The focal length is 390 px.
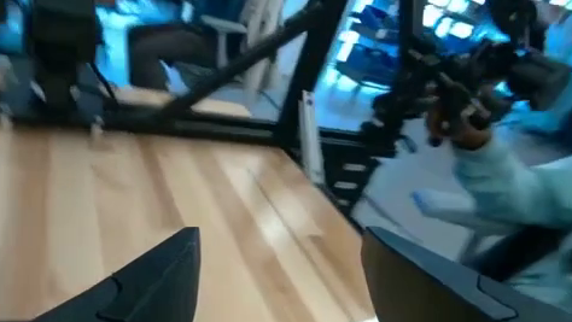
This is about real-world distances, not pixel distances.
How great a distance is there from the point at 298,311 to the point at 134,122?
14.06 inches

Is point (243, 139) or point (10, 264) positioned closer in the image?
point (10, 264)

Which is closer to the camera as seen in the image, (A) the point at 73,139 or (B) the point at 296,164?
(A) the point at 73,139

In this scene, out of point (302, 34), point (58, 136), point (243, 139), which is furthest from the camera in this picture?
point (243, 139)

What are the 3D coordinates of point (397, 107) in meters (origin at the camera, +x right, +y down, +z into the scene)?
(0.211, -0.101, 0.774)

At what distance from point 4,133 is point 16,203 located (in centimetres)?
14.3

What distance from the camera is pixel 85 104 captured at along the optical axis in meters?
0.519

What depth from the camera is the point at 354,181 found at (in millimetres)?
800

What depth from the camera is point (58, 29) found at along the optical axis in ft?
1.429

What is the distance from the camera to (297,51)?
619 mm

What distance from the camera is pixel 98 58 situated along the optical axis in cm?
49.3

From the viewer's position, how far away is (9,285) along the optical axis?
0.275m

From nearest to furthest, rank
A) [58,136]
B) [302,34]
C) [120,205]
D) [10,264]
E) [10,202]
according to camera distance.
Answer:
[10,264], [10,202], [120,205], [58,136], [302,34]

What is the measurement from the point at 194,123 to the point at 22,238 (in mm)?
334

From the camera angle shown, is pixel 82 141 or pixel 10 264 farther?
pixel 82 141

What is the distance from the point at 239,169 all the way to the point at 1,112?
314mm

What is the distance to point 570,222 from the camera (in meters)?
0.618

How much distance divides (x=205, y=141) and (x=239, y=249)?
25.2 cm

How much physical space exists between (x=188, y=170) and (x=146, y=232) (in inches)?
5.82

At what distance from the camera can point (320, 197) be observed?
0.578 meters

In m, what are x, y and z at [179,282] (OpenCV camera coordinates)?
(-0.022, 0.026, 0.079)

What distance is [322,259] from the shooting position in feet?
1.462

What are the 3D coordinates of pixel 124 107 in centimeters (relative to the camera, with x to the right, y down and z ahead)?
(-24.2, -8.0, 57.0)
